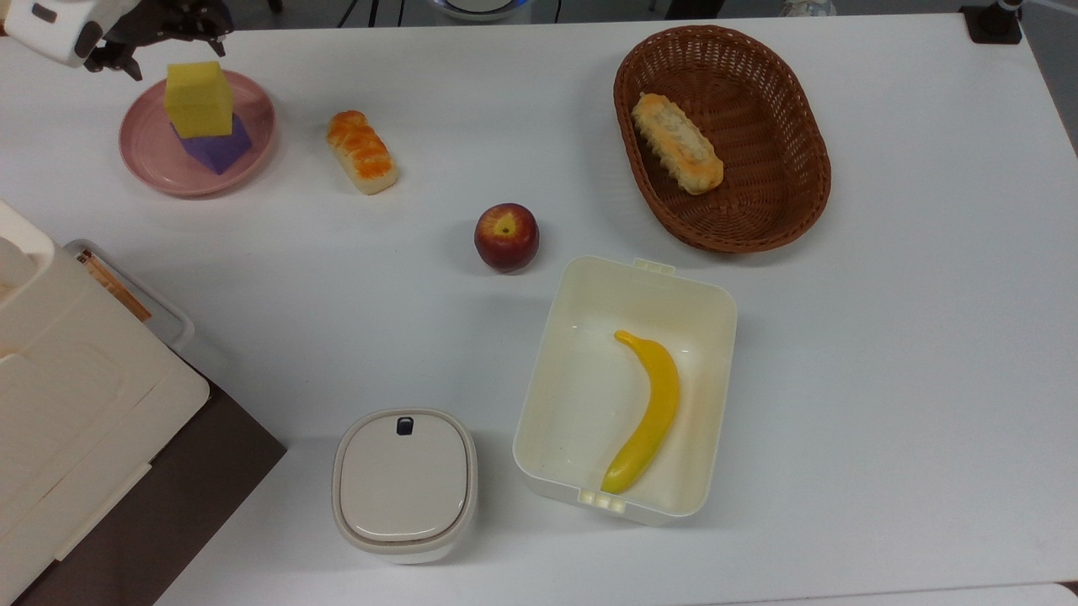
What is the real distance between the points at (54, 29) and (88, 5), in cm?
3.6
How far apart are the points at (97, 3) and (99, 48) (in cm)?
17.3
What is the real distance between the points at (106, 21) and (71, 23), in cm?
2.9
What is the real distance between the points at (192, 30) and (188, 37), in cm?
0.8
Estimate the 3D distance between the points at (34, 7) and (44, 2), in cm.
3.5
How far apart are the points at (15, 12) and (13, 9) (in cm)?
0.2
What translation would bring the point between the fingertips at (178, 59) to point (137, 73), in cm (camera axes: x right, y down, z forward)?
-3.7, 2.0, -1.6
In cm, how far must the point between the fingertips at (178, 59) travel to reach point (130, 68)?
5.1
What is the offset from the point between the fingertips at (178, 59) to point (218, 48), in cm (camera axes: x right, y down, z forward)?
5.0, -0.6, -1.6
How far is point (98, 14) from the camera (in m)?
0.622
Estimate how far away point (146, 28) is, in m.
0.689
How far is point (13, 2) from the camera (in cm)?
61.3
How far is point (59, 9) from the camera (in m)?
0.611
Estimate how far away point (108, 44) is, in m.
0.766
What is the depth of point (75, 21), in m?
0.613
